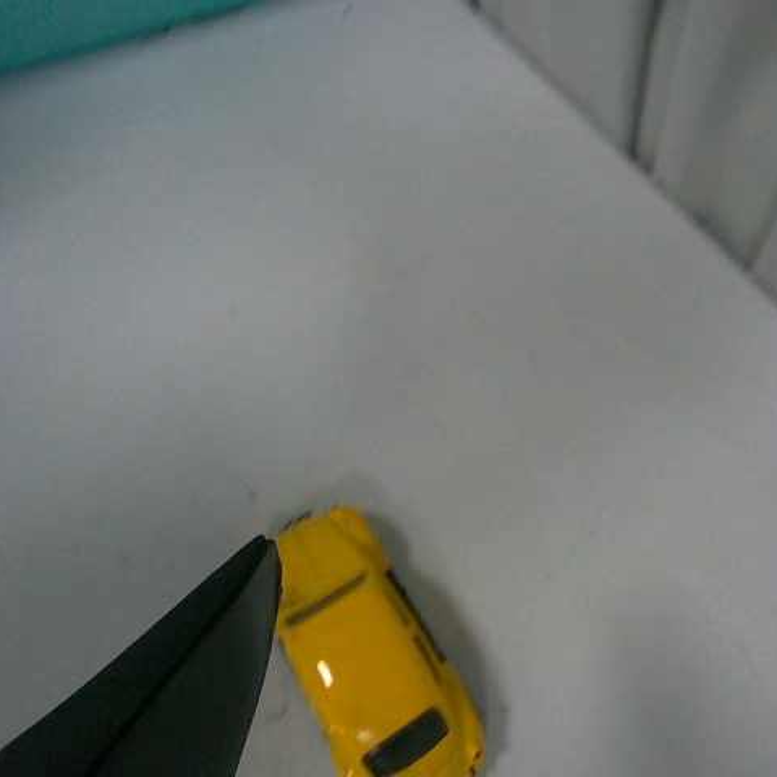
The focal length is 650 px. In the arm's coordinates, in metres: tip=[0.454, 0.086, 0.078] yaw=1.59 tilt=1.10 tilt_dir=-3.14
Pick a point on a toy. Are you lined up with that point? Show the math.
Toy: at (371, 649)
Going straight down, the gripper lands at: (466, 679)
Gap right in the picture ≈ -0.029 m
Gap up in the picture ≈ 0.006 m
Picture right, in the arm's axes = (cos(yaw), sin(yaw)) = (cos(1.59), sin(1.59)) = (-0.019, 1.000)
Picture up, in the arm's axes = (-sin(yaw), cos(yaw)) = (-1.000, -0.019)
Move = gap right × picture right + gap up × picture up = -0.029 × (-0.019, 1.000) + 0.006 × (-1.000, -0.019) = (-0.005, -0.029) m
Target = tip + move = (0.454, 0.086) + (-0.005, -0.029) = (0.449, 0.057) m
Distance to move = √((-0.005)² + (-0.029)²) = 0.029 m
Lined up (within 0.02 m)? 0.029 ≥ 0.02, so no
